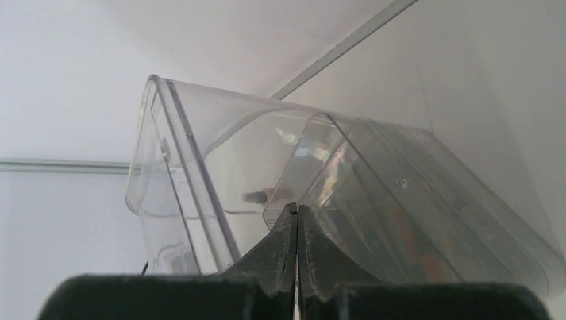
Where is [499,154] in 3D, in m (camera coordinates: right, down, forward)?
(0.231, -0.006, 0.352)

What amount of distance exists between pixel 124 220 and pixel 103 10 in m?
0.753

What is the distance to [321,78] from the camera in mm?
601

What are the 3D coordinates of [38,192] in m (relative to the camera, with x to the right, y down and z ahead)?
(-0.665, 0.089, 0.959)

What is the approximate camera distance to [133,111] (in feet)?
2.449

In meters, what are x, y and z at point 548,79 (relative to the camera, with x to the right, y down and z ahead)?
(0.259, -0.079, 0.319)

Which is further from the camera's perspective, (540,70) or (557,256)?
(540,70)

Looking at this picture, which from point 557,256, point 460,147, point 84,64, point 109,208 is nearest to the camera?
point 557,256

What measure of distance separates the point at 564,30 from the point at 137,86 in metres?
0.631

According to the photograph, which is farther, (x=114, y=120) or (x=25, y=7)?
(x=114, y=120)

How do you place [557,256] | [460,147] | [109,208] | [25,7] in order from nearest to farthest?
1. [557,256]
2. [460,147]
3. [25,7]
4. [109,208]

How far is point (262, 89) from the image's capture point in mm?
715

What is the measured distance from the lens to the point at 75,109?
707 millimetres

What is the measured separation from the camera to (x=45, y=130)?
30.86 inches

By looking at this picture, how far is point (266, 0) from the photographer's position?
18.49 inches

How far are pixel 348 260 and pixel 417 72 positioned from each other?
414 mm

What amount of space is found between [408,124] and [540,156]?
0.160m

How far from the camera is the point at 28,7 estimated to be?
44.4 centimetres

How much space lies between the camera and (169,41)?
1.750 ft

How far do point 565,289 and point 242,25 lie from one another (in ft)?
1.648

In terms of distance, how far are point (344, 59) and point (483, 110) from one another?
248 mm

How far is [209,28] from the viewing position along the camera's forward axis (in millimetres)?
513

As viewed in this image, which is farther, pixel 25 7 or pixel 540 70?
pixel 25 7
